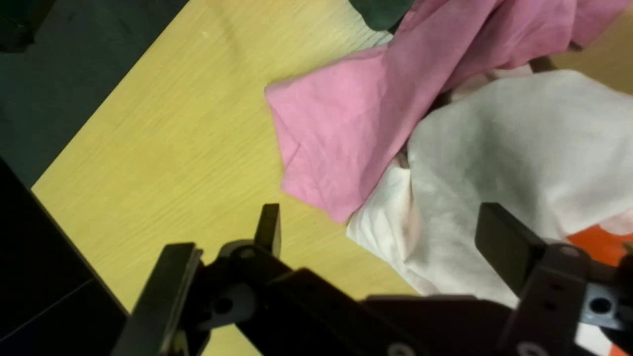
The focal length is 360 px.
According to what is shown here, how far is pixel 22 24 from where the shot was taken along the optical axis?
11.99 inches

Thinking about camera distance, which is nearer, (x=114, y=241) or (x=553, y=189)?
(x=553, y=189)

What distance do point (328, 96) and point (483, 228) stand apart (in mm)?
174

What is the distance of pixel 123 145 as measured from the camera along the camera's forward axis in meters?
0.421

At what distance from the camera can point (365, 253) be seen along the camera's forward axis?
35.4 centimetres

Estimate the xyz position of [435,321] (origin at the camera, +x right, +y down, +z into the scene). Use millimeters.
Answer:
(29, 35, 88)

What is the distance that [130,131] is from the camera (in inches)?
16.19

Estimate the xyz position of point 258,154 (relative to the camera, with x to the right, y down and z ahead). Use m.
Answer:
(-0.057, -0.024, 0.362)

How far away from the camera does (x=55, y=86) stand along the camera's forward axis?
4.687 feet

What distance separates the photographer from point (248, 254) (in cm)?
11.3

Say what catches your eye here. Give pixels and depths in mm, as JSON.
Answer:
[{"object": "cream shirt", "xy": [495, 148], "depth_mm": 183}]

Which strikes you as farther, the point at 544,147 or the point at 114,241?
the point at 114,241

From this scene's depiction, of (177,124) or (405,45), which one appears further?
(177,124)

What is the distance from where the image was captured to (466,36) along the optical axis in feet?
0.743

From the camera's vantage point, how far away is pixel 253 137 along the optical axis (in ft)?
1.174

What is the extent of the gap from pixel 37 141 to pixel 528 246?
1958 mm

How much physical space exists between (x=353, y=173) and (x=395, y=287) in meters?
0.127

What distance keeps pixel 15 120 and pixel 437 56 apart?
1939 millimetres
